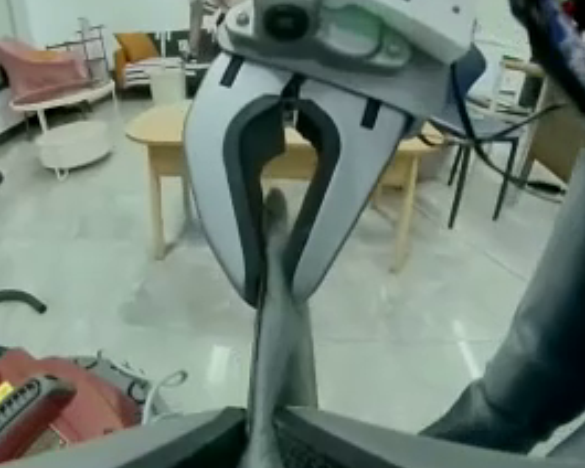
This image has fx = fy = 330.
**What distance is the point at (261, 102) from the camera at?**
14.4cm

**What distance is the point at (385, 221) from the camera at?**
145.1cm

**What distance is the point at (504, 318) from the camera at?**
101.5cm

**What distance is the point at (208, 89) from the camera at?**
14.2cm

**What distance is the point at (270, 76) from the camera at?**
14.2cm

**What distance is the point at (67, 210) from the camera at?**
138.4cm

